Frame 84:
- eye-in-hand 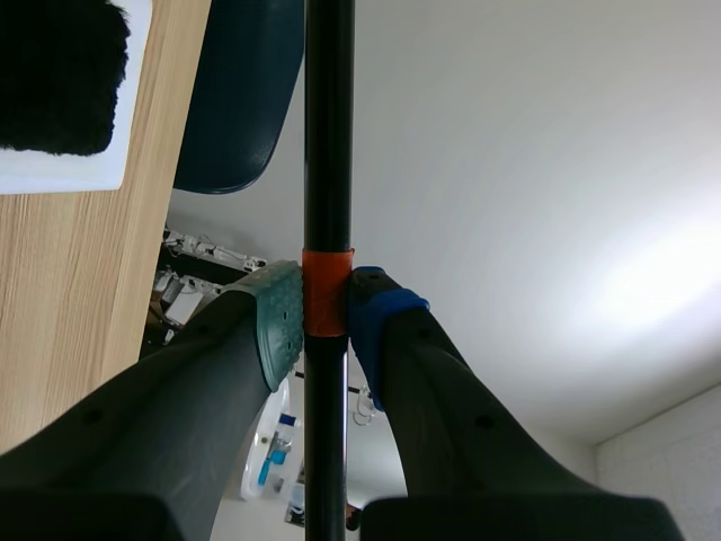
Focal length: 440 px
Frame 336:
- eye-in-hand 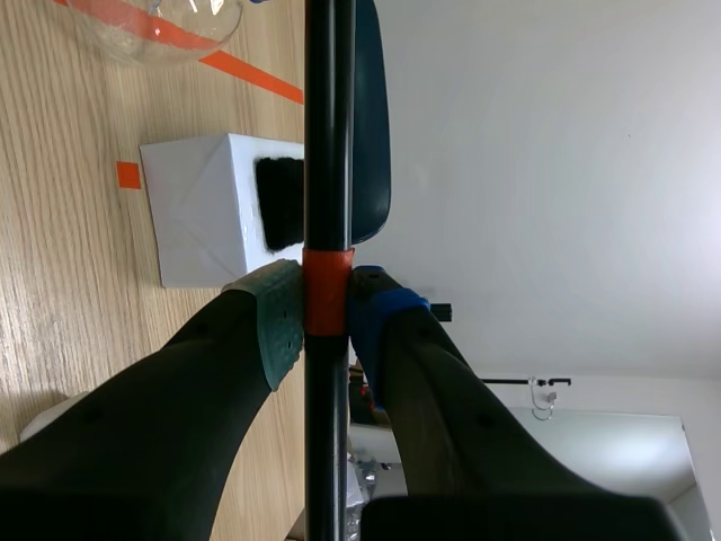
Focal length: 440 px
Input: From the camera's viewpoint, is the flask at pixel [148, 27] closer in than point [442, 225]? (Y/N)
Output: Y
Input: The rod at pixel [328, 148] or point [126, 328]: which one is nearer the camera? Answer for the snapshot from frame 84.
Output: the rod at pixel [328, 148]
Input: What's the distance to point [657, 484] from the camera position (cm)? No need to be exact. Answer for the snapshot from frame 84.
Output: 204 centimetres
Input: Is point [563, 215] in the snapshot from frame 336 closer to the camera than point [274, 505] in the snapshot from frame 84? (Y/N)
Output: Y
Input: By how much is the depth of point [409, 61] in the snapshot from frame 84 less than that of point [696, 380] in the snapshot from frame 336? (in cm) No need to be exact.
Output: 106 centimetres
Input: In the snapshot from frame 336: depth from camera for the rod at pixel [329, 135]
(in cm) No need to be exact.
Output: 11 centimetres
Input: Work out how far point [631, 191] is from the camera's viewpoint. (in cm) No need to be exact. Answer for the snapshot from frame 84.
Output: 131 centimetres
